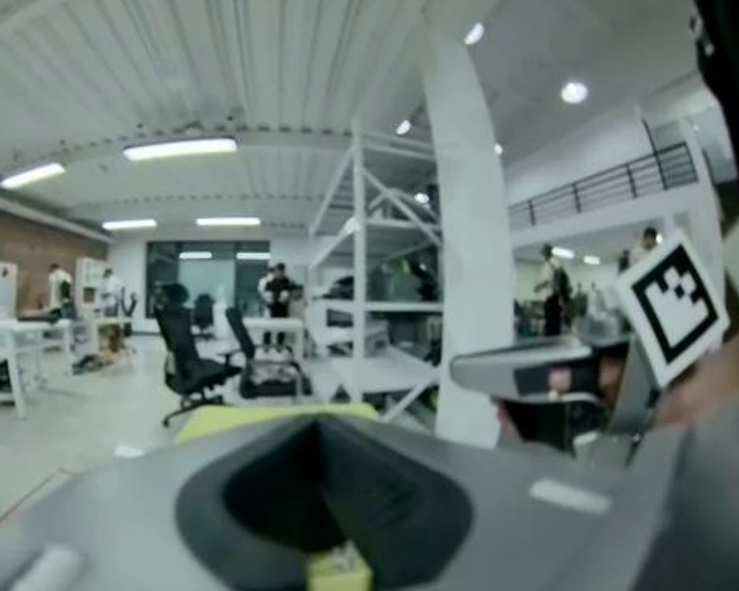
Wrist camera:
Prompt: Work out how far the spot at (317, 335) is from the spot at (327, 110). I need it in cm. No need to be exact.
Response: 233

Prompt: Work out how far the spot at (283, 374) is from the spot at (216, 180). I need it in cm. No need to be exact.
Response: 333

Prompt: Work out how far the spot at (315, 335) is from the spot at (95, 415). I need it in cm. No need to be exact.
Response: 227

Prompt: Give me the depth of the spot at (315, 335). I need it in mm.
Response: 2539

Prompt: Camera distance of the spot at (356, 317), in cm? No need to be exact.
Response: 113

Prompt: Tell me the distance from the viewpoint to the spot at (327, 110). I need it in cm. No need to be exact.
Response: 206

